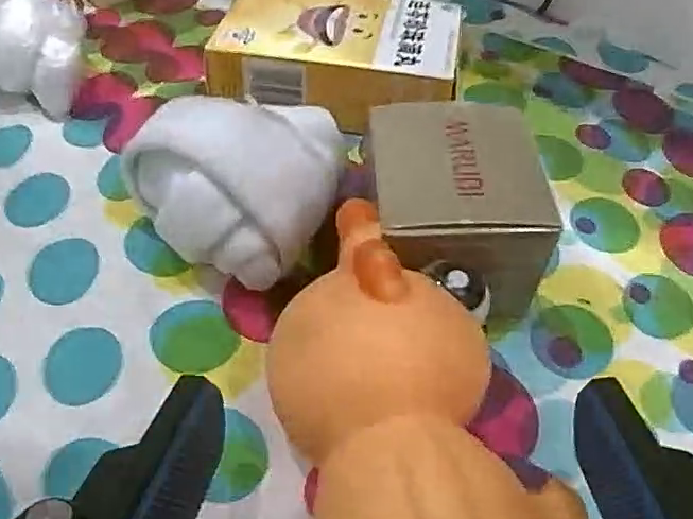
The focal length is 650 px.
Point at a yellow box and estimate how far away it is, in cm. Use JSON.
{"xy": [345, 52], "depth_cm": 21.1}
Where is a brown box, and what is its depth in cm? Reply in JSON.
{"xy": [457, 172], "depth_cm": 15.6}
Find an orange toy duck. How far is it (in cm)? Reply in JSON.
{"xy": [375, 359], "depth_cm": 11.5}
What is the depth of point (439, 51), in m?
0.214
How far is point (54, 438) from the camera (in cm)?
14.2
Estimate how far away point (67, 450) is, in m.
0.140
